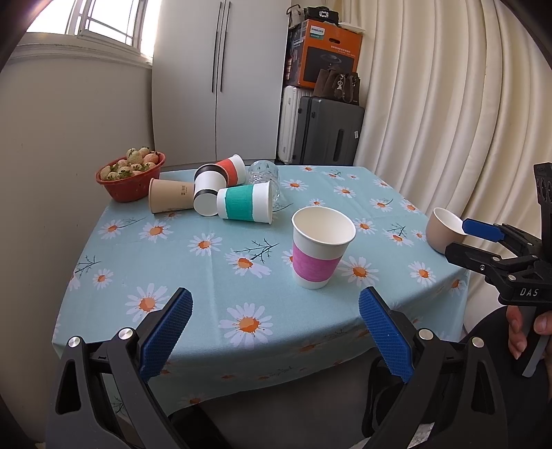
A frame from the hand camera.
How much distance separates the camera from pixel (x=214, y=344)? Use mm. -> 202
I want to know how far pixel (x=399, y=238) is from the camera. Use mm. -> 391
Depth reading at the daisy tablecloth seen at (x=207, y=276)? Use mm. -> 278
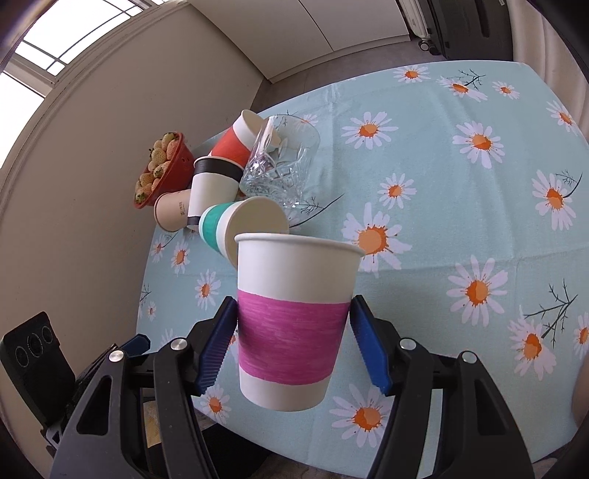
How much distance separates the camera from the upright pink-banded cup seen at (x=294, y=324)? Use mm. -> 93
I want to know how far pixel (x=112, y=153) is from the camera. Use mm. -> 539
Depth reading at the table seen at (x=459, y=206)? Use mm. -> 154
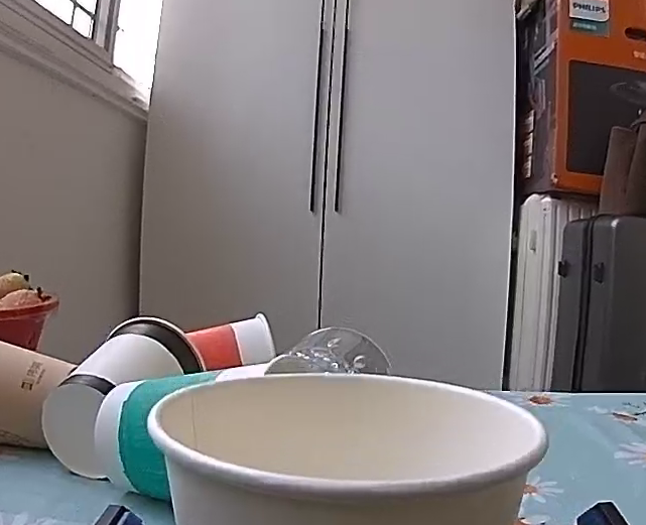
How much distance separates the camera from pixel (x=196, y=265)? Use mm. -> 1678
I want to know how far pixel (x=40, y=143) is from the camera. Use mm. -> 1166
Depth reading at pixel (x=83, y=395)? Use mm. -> 290
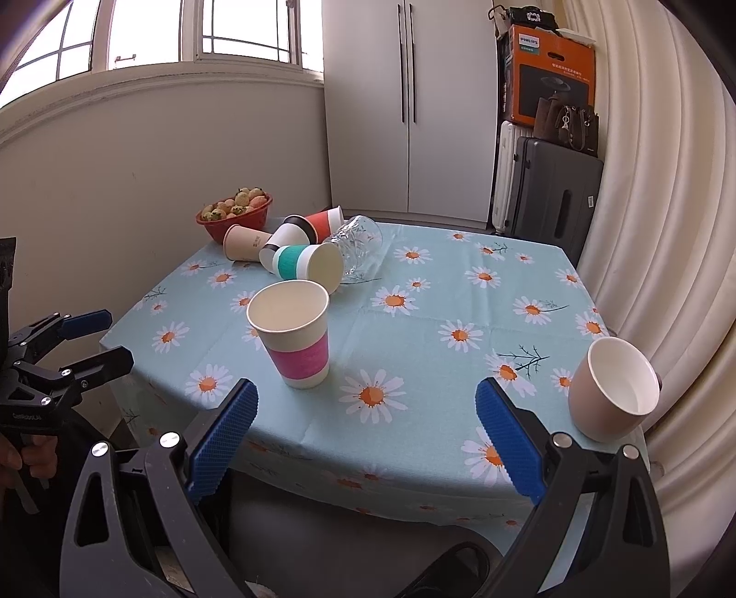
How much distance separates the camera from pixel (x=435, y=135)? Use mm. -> 1348
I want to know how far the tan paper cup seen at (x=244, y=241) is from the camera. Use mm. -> 462
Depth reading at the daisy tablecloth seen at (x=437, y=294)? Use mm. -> 396
